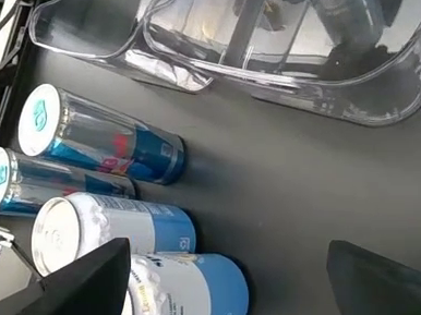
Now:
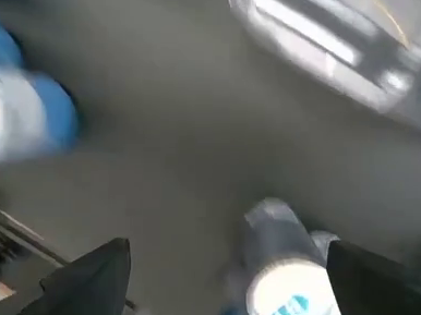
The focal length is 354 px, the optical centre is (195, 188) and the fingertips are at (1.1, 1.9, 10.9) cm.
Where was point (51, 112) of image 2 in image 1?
[223, 297]
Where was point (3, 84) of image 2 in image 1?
[163, 268]
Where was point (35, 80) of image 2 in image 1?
[205, 261]
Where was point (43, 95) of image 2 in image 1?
[212, 278]
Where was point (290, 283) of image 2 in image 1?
out of view
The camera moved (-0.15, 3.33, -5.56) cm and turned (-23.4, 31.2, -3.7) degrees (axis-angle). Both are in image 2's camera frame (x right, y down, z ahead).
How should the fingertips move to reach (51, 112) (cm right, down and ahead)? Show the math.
Same point in image 1: (223, 297)
Lens distortion: small
Corrected for the turn = (223, 297) rotated by (23.4, -31.2, 3.7) degrees = (14, 144)
Shift in x = 14 - 51 = -37 px
Pixels from centre = 14 - 195 = -181 px
Depth = (focal length * move right - pixels from centre * move ahead) / shift = (354 * (-0.15) - (-181) * (-5.56)) / (-37) = (-53.1 - 1006.36) / (-37) = -1059.46 / (-37) = 28.6 cm
Right of the camera = (x - centre x) * depth / focal length = (51 - 195) * 28.6 / 354 = -11.6 cm
Down from the camera = (y - centre y) * depth / focal length = (112 - 188) * 28.6 / 354 = -6.1 cm
Offset = (right, down, depth) - fingertips = (-11.6, -6.1, 28.6) - (1.1, 1.9, 10.9) = (-12.7, -8.0, 17.7) cm
If I closed now, would that point be between the fingertips? no
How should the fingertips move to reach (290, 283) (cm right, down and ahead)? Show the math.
Same point in image 1: out of view, so can't triangulate
Depth: about 19.4 cm
Right of the camera = (x - centre x) * depth / focal length = (290 - 195) * 19.4 / 354 = 5.2 cm
Down from the camera = (y - centre y) * depth / focal length = (283 - 188) * 19.4 / 354 = 5.2 cm
Offset = (right, down, depth) - fingertips = (5.2, 5.2, 19.4) - (1.1, 1.9, 10.9) = (4.1, 3.3, 8.5) cm
If I closed now, would that point be between the fingertips? no
